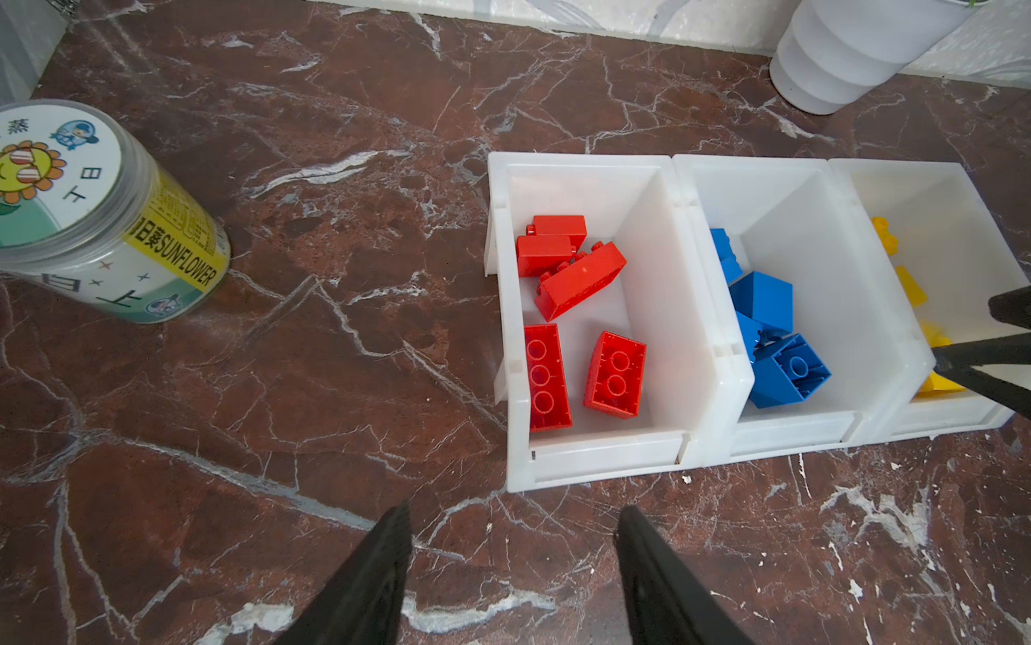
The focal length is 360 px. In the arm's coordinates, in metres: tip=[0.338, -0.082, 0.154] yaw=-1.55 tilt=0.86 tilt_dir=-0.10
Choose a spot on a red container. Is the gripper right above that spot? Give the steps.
Red container: pixel (590, 463)
Spot straight below the gripper: (478, 501)
Error right in the picture ≈ 0.060 m
Error up in the picture ≈ 0.020 m
Picture right, in the arm's axes = (cos(yaw), sin(yaw)) = (cos(-1.55), sin(-1.55)) = (0.021, -1.000)
Picture up, in the arm's axes = (-sin(yaw), cos(yaw)) = (1.000, 0.021)
Move = error right × picture right + error up × picture up = 0.060 × (0.021, -1.000) + 0.020 × (1.000, 0.021) = (0.021, -0.060) m
New position = tip + move = (0.338, -0.082) + (0.021, -0.060) = (0.359, -0.142) m
Length of the move = √(0.021² + (-0.060)²) = 0.064 m
Lined up (within 0.02 m)? 0.064 ≥ 0.02, so no
